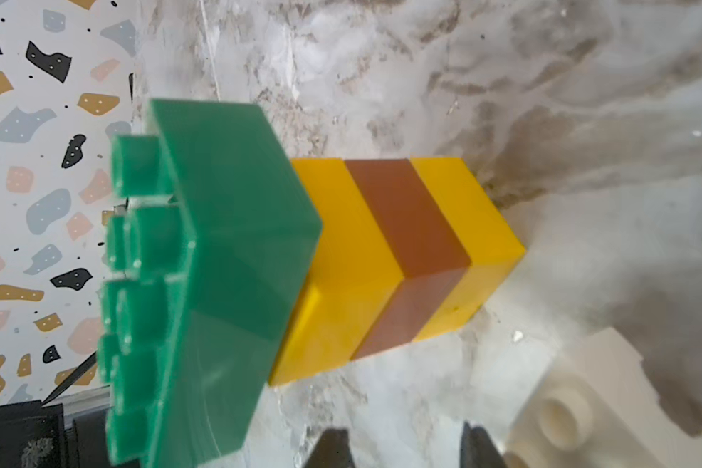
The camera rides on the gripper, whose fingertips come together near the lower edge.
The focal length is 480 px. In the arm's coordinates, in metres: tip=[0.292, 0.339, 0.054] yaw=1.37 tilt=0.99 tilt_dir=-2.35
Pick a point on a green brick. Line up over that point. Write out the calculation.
Green brick: pixel (213, 237)
Spot straight below the gripper: (527, 403)
Gap right in the image ~ 0.011 m (as if seen from straight overhead; perspective puts the point's pixel left of the landing spot)
Gap up in the image ~ 0.043 m
Image right, in the arm's axes = (cos(yaw), sin(yaw)) = (cos(1.37), sin(1.37)) = (0.199, 0.980)
Image up, in the arm's axes = (-sin(yaw), cos(yaw)) = (-0.980, 0.199)
Move = gap right * image right + gap up * image up = 0.011 * (0.199, 0.980) + 0.043 * (-0.980, 0.199) = (-0.040, 0.019) m
Target = tip + move = (0.292, 0.339) + (-0.040, 0.019) = (0.252, 0.358) m
Length of the move = sqrt((-0.040)**2 + 0.019**2) = 0.044 m
Already lined up (within 0.02 m)? 0.044 >= 0.02, so no
